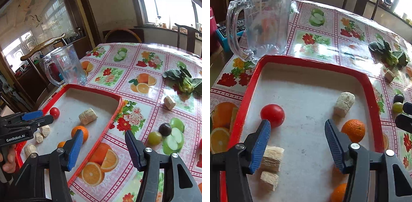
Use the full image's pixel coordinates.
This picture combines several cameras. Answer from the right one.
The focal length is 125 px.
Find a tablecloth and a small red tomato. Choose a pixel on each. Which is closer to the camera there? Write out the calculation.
Tablecloth: pixel (359, 54), depth ≈ 30.4 cm
Small red tomato: pixel (272, 115), depth ≈ 15.0 cm
Comparison: 15.0 < 30.4
Answer: small red tomato
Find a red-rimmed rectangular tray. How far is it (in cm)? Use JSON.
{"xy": [247, 99], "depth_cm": 16.3}
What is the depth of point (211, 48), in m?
0.28
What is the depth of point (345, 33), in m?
0.33
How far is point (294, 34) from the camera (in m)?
0.31
